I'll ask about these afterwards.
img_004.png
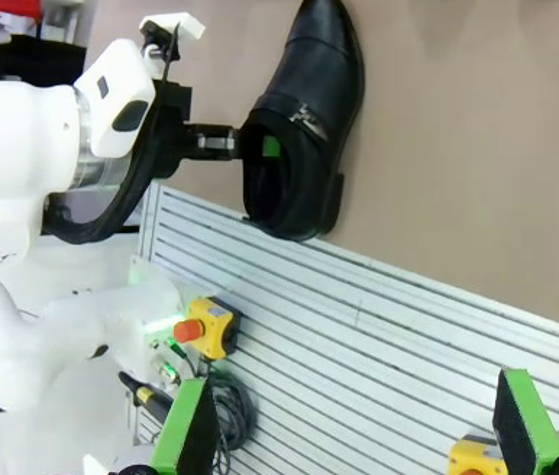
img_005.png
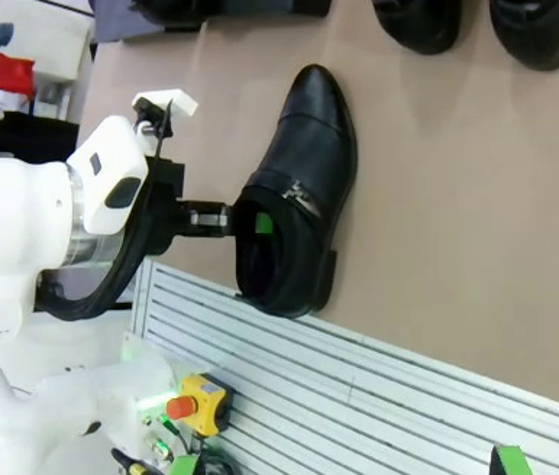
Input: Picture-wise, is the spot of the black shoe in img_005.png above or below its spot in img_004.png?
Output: below
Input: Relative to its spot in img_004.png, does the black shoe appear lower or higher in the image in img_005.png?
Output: lower
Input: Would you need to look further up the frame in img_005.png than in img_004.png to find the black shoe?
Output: no
